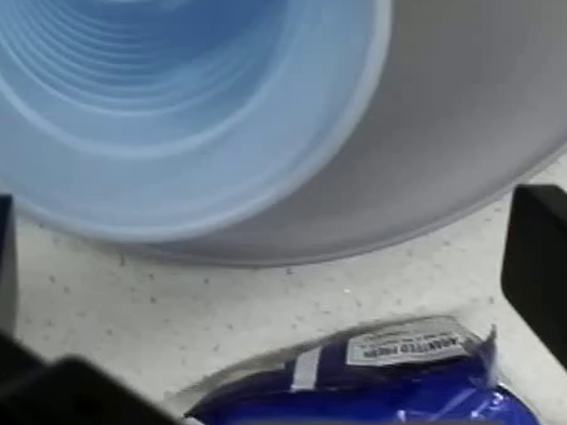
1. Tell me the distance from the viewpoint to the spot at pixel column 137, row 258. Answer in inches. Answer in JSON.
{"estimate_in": 13.2}
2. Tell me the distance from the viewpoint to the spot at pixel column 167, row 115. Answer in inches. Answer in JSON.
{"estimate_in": 9.2}
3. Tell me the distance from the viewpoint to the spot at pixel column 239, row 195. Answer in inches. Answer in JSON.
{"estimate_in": 8.0}
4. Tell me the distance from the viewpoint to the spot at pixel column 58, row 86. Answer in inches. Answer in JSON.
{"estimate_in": 9.1}
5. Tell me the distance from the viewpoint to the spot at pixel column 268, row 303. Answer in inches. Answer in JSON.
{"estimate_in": 14.1}
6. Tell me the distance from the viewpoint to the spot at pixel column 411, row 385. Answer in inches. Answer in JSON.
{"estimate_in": 14.5}
